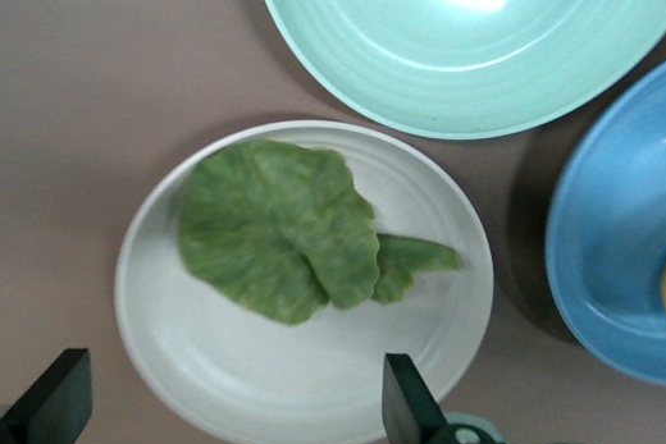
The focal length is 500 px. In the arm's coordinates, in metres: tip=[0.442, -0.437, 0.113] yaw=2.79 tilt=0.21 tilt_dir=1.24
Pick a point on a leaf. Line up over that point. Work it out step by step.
Leaf: pixel (274, 229)
Spot straight below the gripper: (248, 249)
Error right in the picture ≈ 0.014 m
Error up in the picture ≈ 0.012 m
Picture right, in the arm's axes = (cos(yaw), sin(yaw)) = (cos(2.79), sin(2.79)) = (-0.939, 0.344)
Picture up, in the arm's axes = (-sin(yaw), cos(yaw)) = (-0.344, -0.939)
Move = error right × picture right + error up × picture up = 0.014 × (-0.939, 0.344) + 0.012 × (-0.344, -0.939) = (-0.017, -0.006) m
Goal = tip + move = (0.442, -0.437) + (-0.017, -0.006) = (0.425, -0.443) m
Length of the move = √((-0.017)² + (-0.006)²) = 0.018 m
Already lined up (within 0.02 m)? 0.018 < 0.02, so yes
